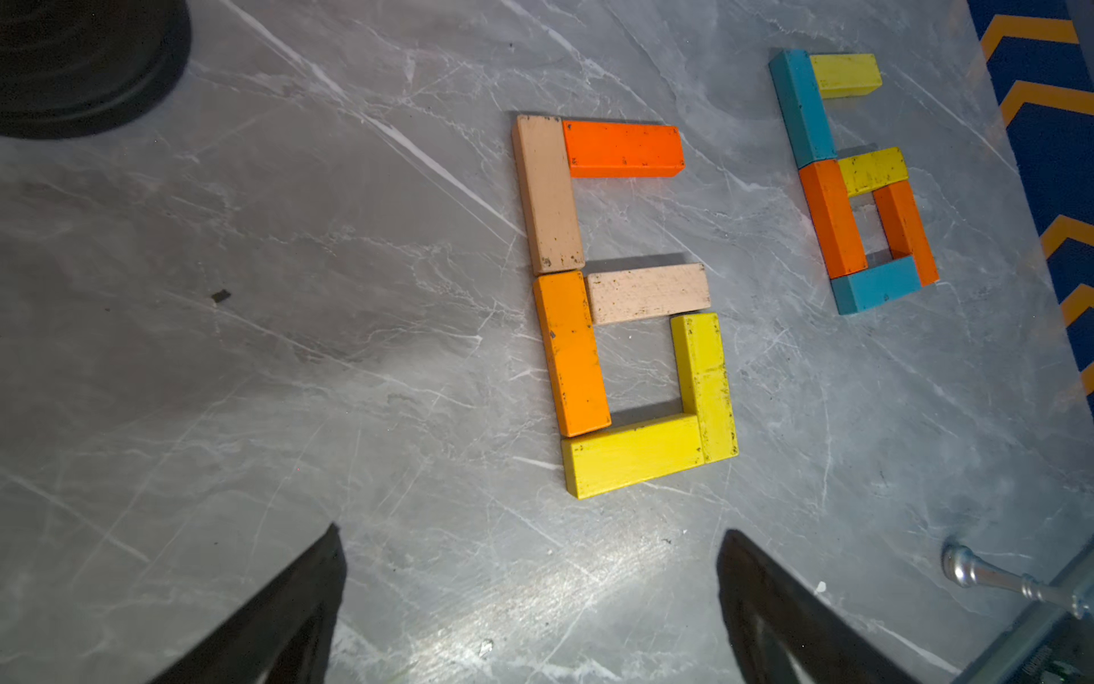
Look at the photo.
<question>Confirm or deny: the blue block at column 792, row 67 is wider than 5.2 cm.</question>
<answer>no</answer>
<question>Depth of the duller orange block at column 822, row 179 from the viewer in centimeters?</question>
<answer>around 31.0 cm</answer>
<question>What's the overall length of the blue block at column 792, row 67 in centimeters?</question>
<answer>around 9.0 cm</answer>
<question>What's the length of the vector from the blue block at column 792, row 67 to the duller orange block at column 822, row 179 in centimeters?</question>
<answer>around 9.1 cm</answer>
